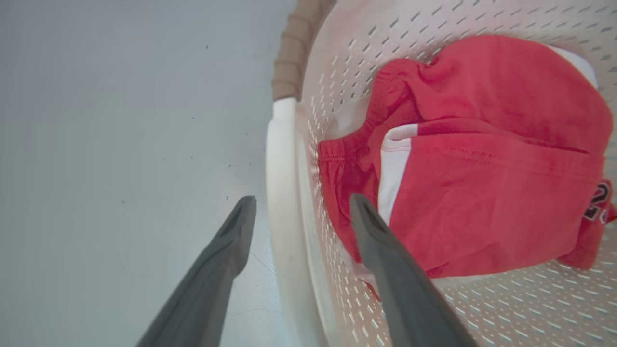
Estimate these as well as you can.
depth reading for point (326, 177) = 0.18 m
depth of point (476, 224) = 0.15 m
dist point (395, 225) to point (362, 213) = 0.09 m
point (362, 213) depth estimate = 0.09 m
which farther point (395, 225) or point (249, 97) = point (249, 97)
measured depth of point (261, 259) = 0.23 m
